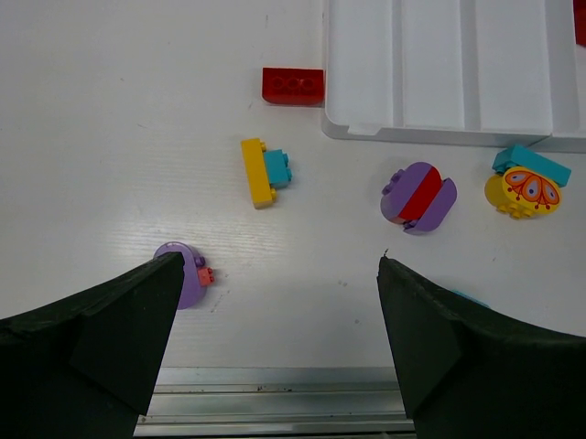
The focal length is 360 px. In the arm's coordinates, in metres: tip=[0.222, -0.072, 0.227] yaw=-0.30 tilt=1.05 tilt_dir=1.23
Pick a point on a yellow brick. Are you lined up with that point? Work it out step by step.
Yellow brick: at (263, 196)
Going straight down, the gripper lands at: (271, 273)
Offset right in the image ~ -0.009 m
Offset up in the image ~ 0.073 m
Image right, in the arm's axes = (cos(yaw), sin(yaw)) = (cos(-0.30), sin(-0.30)) = (0.955, -0.296)
Image up, in the arm's axes = (-sin(yaw), cos(yaw)) = (0.296, 0.955)
Move = offset right * image right + offset up * image up = -0.009 * (0.955, -0.296) + 0.073 * (0.296, 0.955) = (0.013, 0.072) m
New position = tip + move = (0.222, -0.072) + (0.013, 0.072) = (0.235, 0.000) m
Distance to move = sqrt(0.013**2 + 0.072**2) = 0.073 m
Lined up (within 0.02 m)? 0.073 >= 0.02, so no
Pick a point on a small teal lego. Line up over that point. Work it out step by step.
Small teal lego: at (515, 155)
Going straight down, the gripper lands at: (271, 273)
Offset right in the image ~ 0.245 m
Offset up in the image ~ 0.121 m
Image right, in the arm's axes = (cos(yaw), sin(yaw)) = (cos(-0.30), sin(-0.30)) = (0.955, -0.296)
Image up, in the arm's axes = (-sin(yaw), cos(yaw)) = (0.296, 0.955)
Move = offset right * image right + offset up * image up = 0.245 * (0.955, -0.296) + 0.121 * (0.296, 0.955) = (0.270, 0.043) m
New position = tip + move = (0.222, -0.072) + (0.270, 0.043) = (0.492, -0.029) m
Distance to move = sqrt(0.270**2 + 0.043**2) = 0.273 m
Lined up before the move (within 0.02 m)? 0.273 >= 0.02, so no
